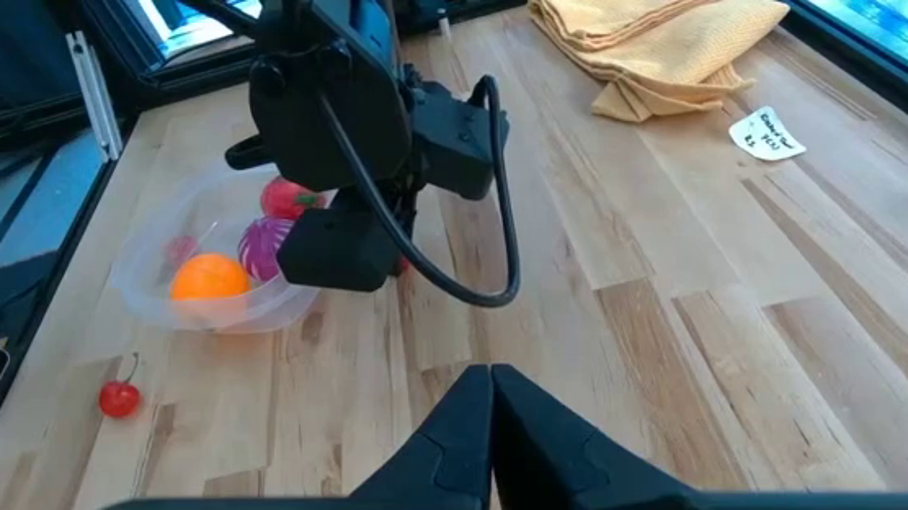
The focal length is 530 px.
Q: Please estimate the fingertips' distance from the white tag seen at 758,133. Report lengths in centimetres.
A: about 42.7 centimetres
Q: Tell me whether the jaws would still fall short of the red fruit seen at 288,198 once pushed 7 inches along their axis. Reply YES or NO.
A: YES
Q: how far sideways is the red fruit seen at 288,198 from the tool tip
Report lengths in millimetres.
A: 133 millimetres to the left
